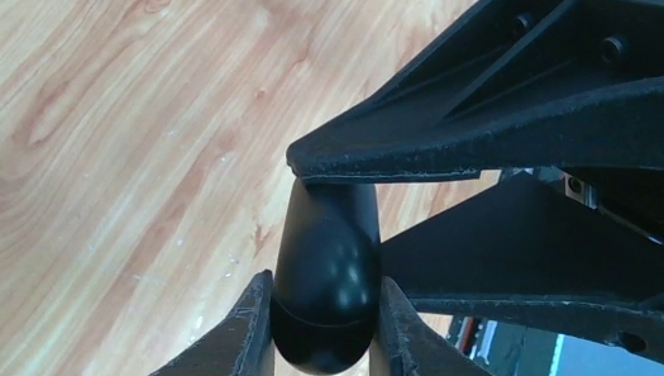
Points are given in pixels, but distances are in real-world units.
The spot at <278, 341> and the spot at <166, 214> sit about 0.262 meters from each other.
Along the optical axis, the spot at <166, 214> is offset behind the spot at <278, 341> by 0.242 meters.
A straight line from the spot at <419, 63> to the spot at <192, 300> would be 0.263 meters long.
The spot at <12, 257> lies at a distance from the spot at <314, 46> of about 0.285 meters.
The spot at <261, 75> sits 0.431 meters from the camera.
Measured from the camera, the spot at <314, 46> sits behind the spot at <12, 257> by 0.172 meters.
